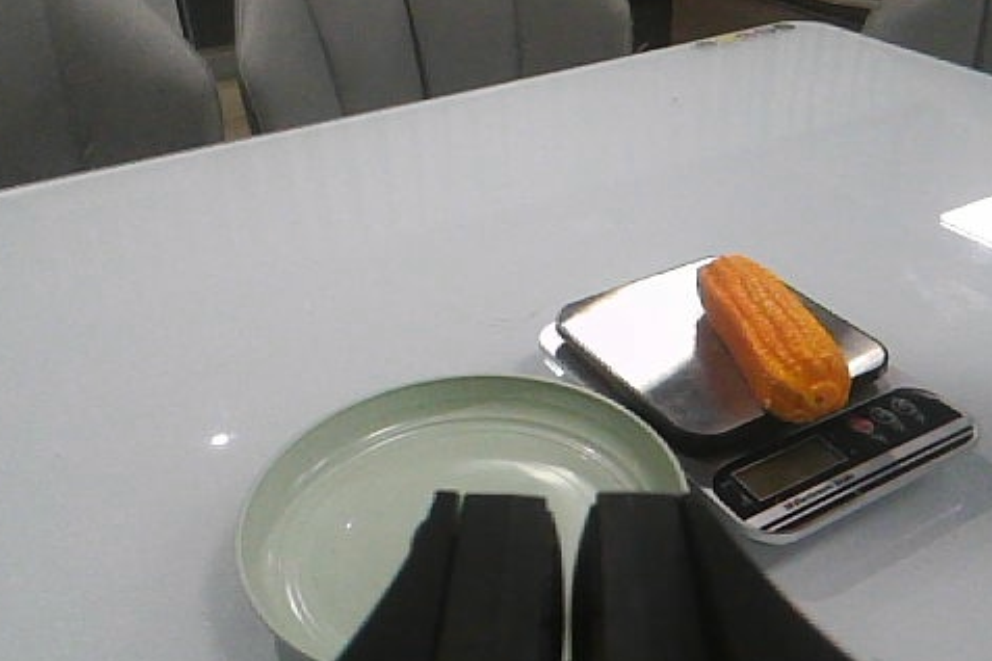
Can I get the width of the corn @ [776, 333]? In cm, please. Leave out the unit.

4.3

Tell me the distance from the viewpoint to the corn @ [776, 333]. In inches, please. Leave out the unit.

18.8

